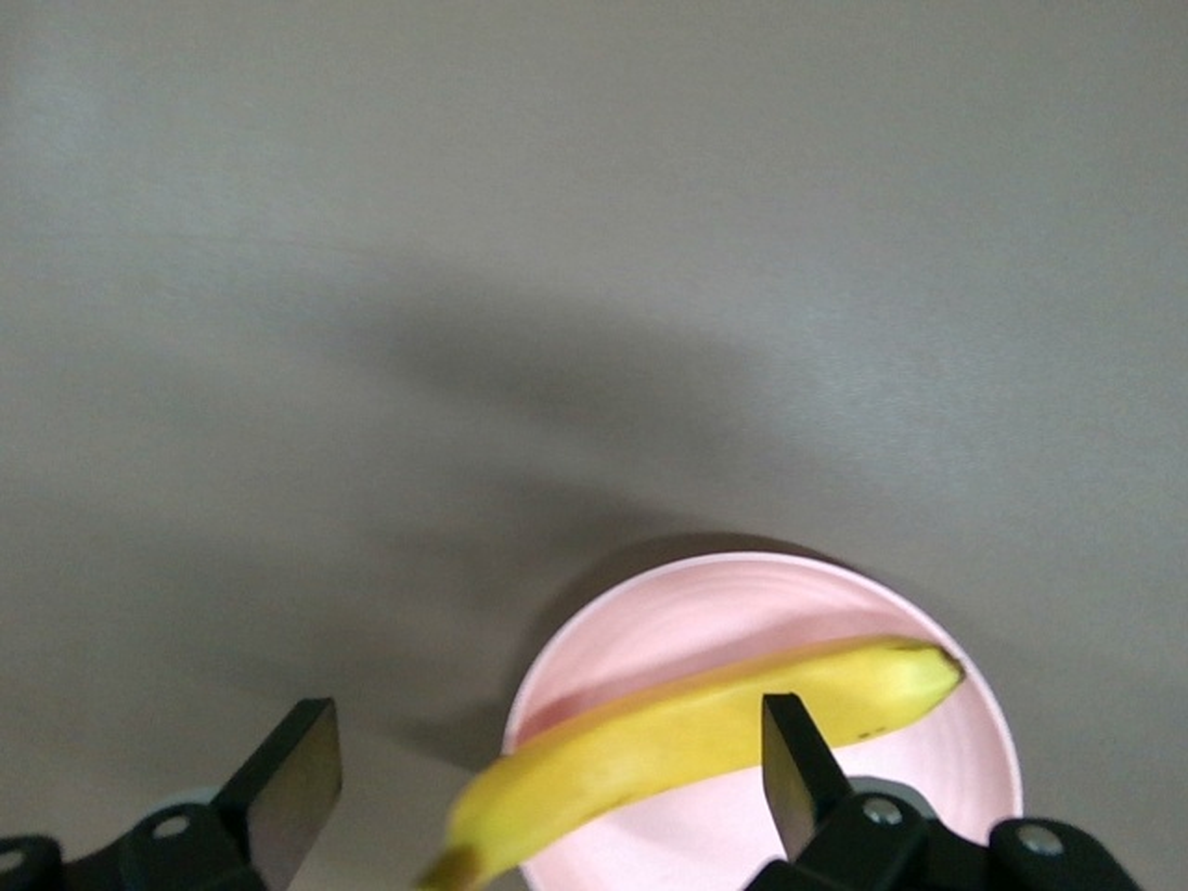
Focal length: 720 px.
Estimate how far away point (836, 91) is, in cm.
27.4
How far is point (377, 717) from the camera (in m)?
0.33
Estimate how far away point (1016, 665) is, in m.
0.28
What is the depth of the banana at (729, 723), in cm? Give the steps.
Actual span ~ 17.9 cm
Endpoints: (448, 831), (934, 646)
Span in pixels = sqrt((934 - 448)**2 + (831 - 646)**2) = 520 px
Distance from the camera = focal length * actual span / span in pixels = 720 * 17.9 / 520 = 24.8 cm
